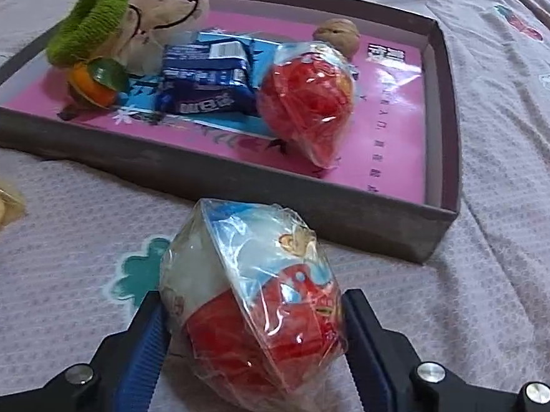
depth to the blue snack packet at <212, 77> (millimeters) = 209
